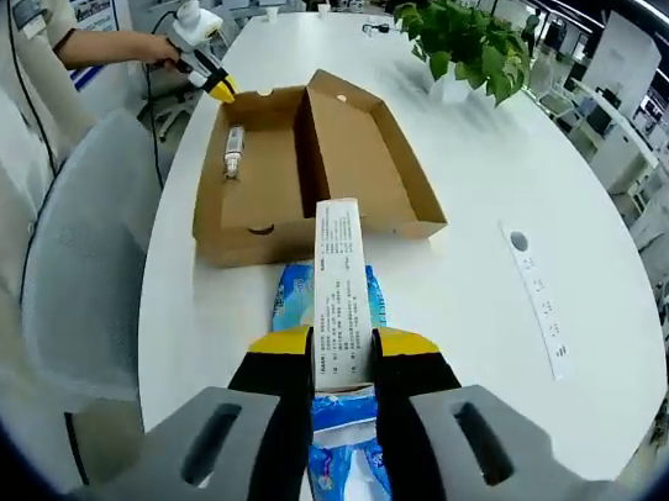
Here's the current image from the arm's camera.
Input: Width of the long white label strip please.
Output: 25 mm.
Input: If I'm looking through this camera, how far away is the white tube?
(1) 1652 mm
(2) 394 mm
(3) 806 mm
(4) 3385 mm
Output: 2
Input: For my depth test, please say which of the white table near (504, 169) and the long white label strip is the farther object.
(1) the white table
(2) the long white label strip
Output: 1
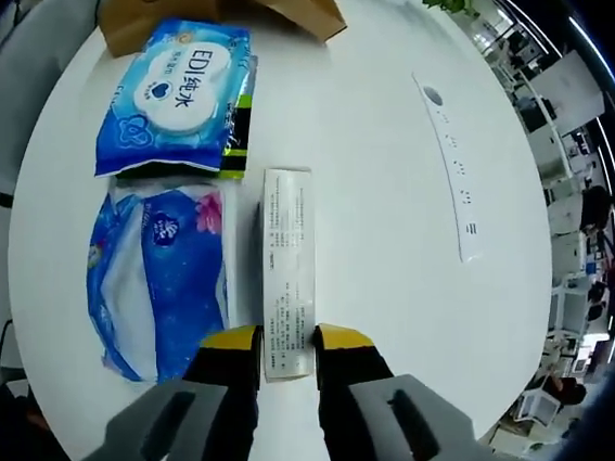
Input: Width of the slim white printed carton please.
(1) 27 mm
(2) 14 mm
Output: 1
Input: If I'm looking through this camera, how far away is the blue wipes pack near (173, 100)?
(1) 140 mm
(2) 17 mm
(3) 69 mm
(4) 34 mm
Output: 1
